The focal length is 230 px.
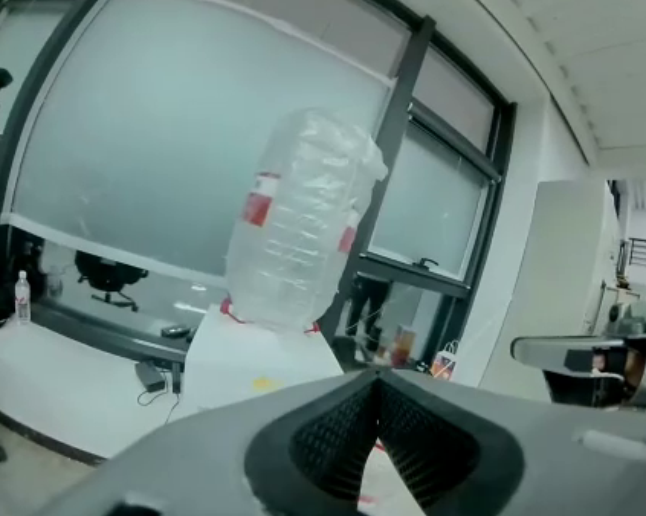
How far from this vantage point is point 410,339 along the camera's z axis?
59.33 inches

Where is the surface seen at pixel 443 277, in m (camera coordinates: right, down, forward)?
(0.702, 0.115, 1.218)

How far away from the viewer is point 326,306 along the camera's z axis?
0.500 metres

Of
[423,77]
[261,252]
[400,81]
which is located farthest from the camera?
[423,77]

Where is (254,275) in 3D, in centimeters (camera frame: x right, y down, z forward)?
(-12.8, 3.2, 43.1)

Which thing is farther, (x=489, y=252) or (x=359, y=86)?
(x=489, y=252)

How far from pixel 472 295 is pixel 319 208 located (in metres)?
1.324

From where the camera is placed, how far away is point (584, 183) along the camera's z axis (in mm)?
695

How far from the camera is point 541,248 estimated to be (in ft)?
2.944

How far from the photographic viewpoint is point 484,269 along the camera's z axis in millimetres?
1234

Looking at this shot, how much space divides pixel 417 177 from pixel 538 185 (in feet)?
2.586

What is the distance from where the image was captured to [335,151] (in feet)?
1.283

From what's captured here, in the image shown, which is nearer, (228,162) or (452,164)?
(228,162)

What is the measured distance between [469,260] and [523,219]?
1.421 feet

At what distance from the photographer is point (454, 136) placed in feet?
3.403

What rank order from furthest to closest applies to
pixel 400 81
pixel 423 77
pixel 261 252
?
pixel 423 77, pixel 400 81, pixel 261 252

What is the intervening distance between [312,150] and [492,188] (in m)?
1.433

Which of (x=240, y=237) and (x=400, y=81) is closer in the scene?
(x=240, y=237)

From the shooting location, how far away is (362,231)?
3.328ft

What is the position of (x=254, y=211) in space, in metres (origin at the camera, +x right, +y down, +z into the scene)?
(-0.128, -0.085, 0.425)

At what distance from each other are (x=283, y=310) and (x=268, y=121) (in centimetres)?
80.6

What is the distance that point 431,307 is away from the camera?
4.931ft

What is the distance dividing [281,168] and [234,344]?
0.335 m
